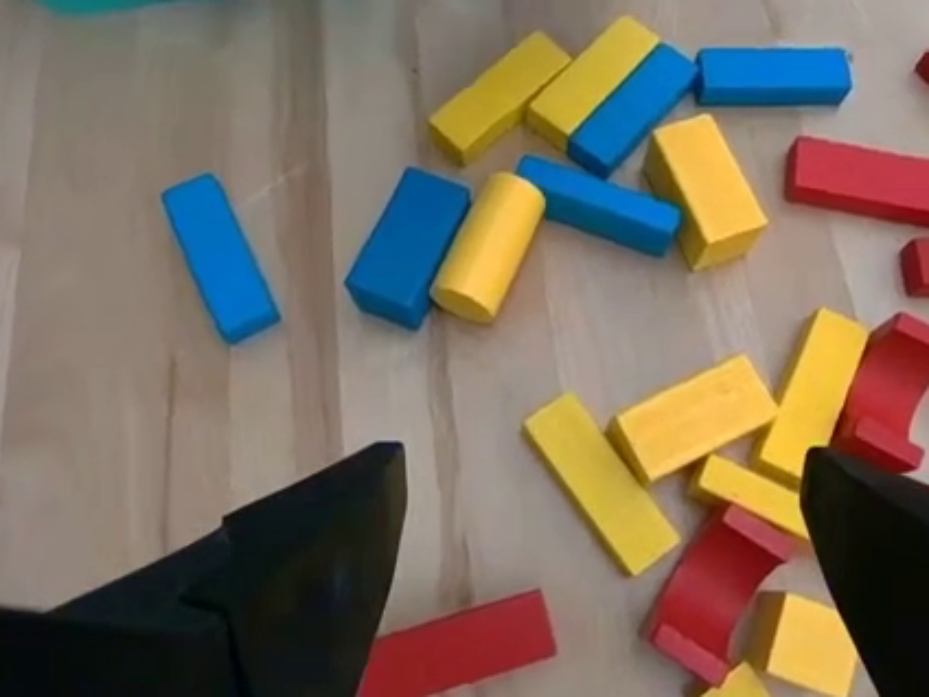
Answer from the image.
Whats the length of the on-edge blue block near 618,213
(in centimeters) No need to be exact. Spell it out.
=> Seven centimetres
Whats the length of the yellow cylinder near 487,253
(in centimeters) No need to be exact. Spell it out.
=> Seven centimetres
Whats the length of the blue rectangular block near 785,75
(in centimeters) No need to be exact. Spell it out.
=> Eight centimetres
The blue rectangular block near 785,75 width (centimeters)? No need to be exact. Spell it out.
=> Three centimetres
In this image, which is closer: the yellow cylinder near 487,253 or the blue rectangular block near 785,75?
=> The yellow cylinder
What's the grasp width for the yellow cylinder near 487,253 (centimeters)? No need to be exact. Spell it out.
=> Three centimetres
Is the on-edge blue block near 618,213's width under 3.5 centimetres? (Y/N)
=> Y
